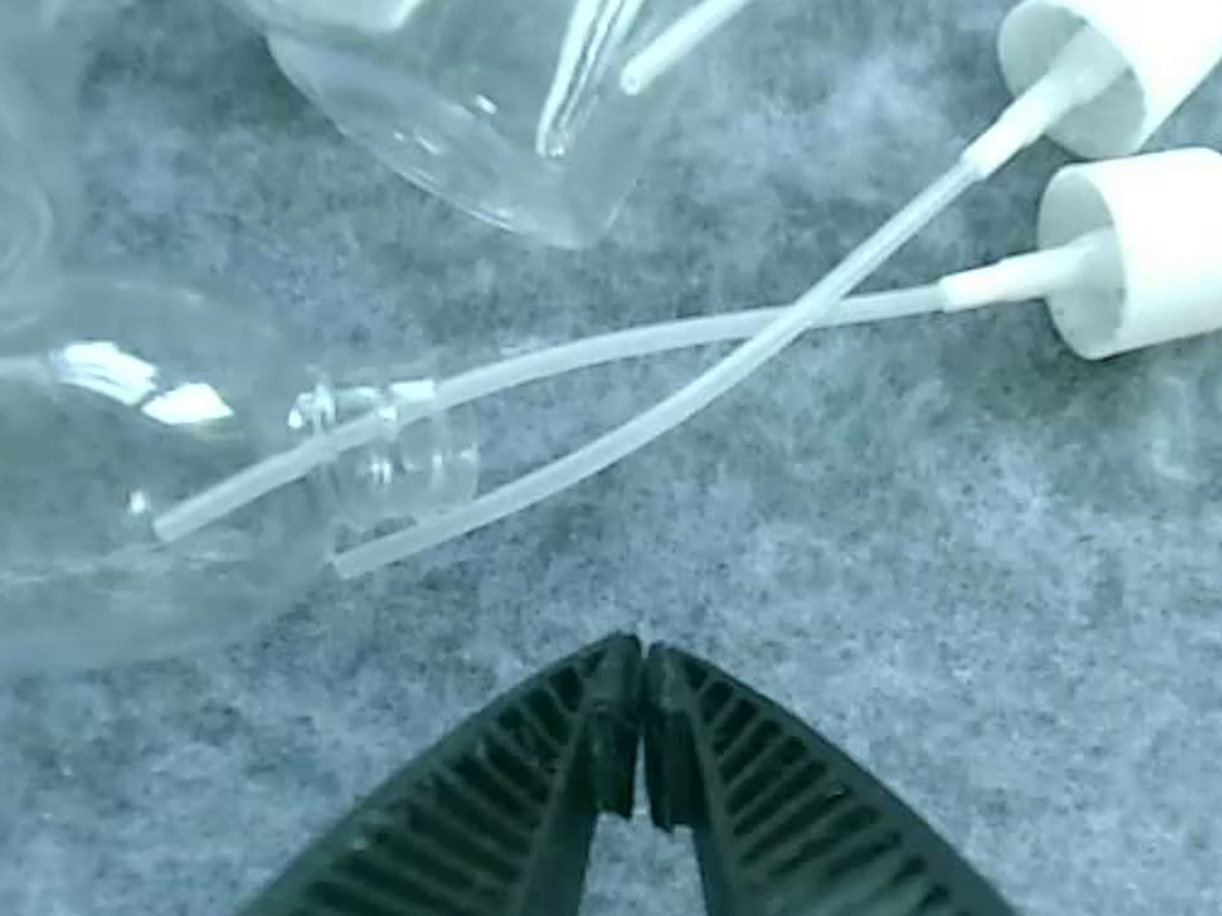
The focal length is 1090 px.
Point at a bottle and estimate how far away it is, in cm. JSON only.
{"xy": [88, 402], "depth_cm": 14.0}
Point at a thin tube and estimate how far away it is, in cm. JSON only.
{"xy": [725, 3], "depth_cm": 14.8}
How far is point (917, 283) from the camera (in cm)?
14.4
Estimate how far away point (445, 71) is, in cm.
14.8
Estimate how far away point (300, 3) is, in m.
0.15
